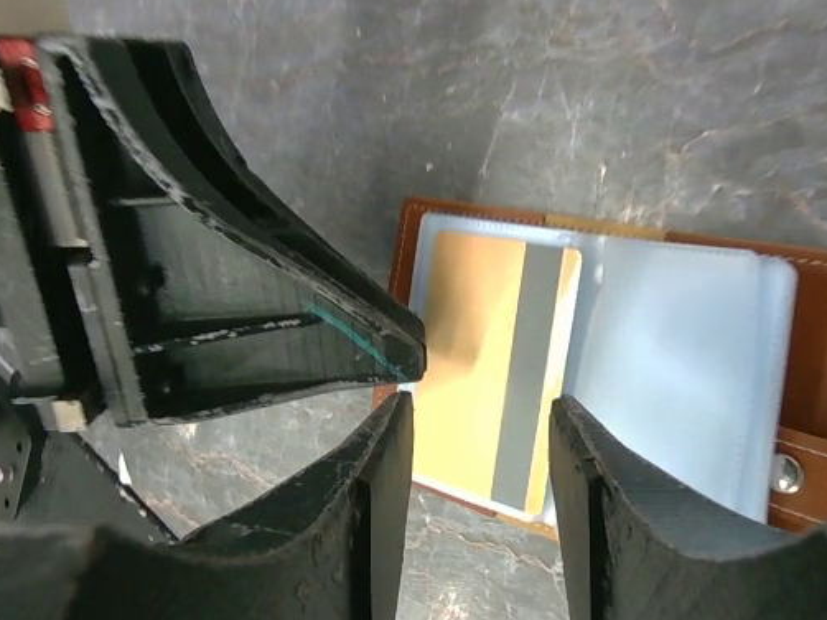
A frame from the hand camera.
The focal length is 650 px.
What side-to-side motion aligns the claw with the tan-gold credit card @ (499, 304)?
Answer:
right 0.007 m
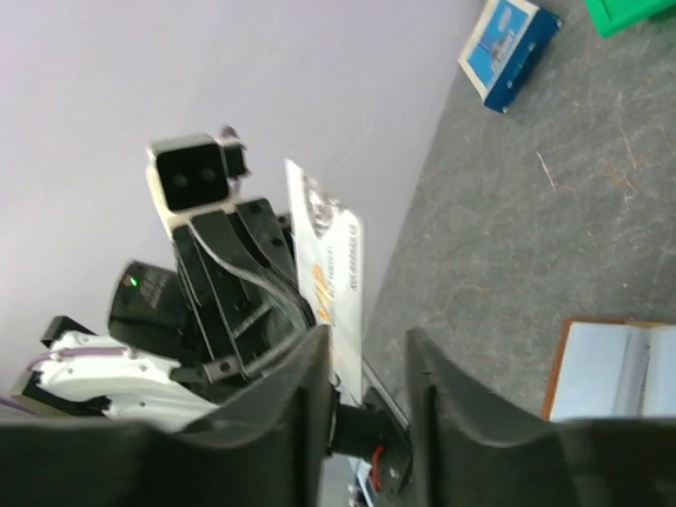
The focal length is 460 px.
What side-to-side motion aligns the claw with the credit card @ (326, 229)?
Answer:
left 0.013 m
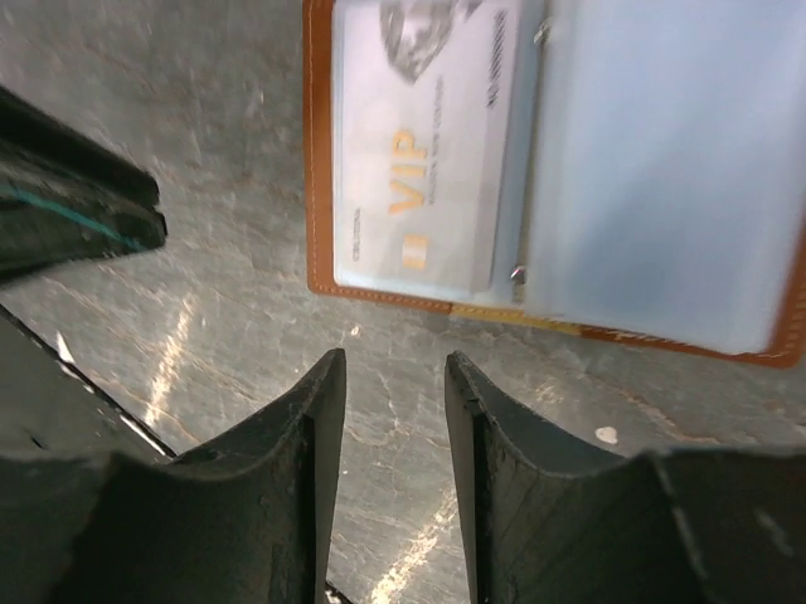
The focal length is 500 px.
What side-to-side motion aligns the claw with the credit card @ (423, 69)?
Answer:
right 0.010 m
